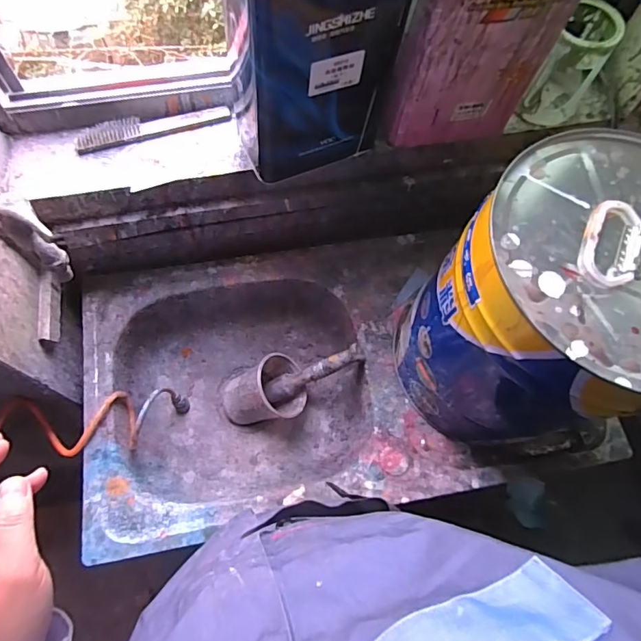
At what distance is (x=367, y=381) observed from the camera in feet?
2.324

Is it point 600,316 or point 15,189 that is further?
point 15,189

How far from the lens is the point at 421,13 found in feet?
1.556

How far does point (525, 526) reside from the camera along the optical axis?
131.8 cm

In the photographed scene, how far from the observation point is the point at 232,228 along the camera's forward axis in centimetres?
68.9

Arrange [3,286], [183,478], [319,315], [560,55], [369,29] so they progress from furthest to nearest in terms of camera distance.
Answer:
[319,315] → [183,478] → [560,55] → [3,286] → [369,29]

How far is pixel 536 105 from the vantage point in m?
0.646

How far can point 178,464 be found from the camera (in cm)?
74.7

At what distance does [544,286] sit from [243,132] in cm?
39.3

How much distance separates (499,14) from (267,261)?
439mm

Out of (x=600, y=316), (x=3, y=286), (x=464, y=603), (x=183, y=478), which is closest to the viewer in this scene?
(x=464, y=603)

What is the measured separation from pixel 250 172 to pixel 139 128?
15.2 centimetres

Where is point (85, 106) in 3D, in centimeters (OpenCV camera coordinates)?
(-29.9, -27.3, 57.7)

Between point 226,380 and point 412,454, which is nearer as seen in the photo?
point 412,454

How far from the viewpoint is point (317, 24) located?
1.365 feet

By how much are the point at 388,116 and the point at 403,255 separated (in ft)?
0.795

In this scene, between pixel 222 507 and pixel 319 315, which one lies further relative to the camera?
pixel 319 315

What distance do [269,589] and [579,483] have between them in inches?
50.35

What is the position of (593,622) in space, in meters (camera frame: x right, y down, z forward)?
(0.118, 0.130, 0.221)

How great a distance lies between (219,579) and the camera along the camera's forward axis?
0.313 m

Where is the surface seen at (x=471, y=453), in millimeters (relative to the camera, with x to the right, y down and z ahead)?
(206, 180, 680)

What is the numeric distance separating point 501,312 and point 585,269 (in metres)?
0.078

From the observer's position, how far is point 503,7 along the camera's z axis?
455 mm
